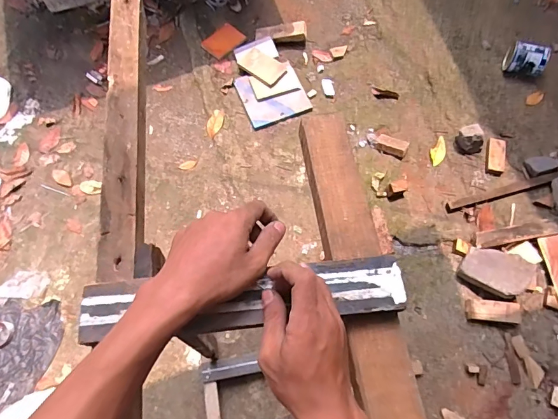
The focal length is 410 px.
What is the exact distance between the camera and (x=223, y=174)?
152.3cm

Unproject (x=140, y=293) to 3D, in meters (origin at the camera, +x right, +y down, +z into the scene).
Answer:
(-0.115, 0.070, 0.337)

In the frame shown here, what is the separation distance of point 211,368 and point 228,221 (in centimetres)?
97.3

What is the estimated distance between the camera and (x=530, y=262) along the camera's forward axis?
127.1cm

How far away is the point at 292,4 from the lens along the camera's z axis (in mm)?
1838

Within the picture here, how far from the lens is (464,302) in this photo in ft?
4.287

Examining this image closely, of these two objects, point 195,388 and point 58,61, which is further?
point 58,61

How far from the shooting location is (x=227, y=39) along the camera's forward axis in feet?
5.702

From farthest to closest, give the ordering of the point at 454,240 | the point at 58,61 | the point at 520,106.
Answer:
the point at 58,61 > the point at 520,106 > the point at 454,240

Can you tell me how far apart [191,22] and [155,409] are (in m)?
1.531

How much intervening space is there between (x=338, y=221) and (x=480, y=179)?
1.204 m

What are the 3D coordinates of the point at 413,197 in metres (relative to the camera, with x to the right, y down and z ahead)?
(0.488, -0.043, 1.467)

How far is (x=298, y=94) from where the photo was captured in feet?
5.314

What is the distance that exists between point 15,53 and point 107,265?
6.066 ft

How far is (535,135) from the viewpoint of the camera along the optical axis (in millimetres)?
1498

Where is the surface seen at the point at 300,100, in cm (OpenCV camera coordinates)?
(8.6, -43.0, 160.9)

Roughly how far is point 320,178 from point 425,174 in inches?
43.97

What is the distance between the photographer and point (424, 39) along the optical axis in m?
1.682

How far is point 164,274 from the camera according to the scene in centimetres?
34.8

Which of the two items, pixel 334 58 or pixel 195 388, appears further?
pixel 334 58

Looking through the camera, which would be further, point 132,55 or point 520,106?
point 520,106

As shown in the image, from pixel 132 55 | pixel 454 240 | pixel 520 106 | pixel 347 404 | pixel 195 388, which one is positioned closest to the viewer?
pixel 347 404

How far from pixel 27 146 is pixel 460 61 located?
1771 mm
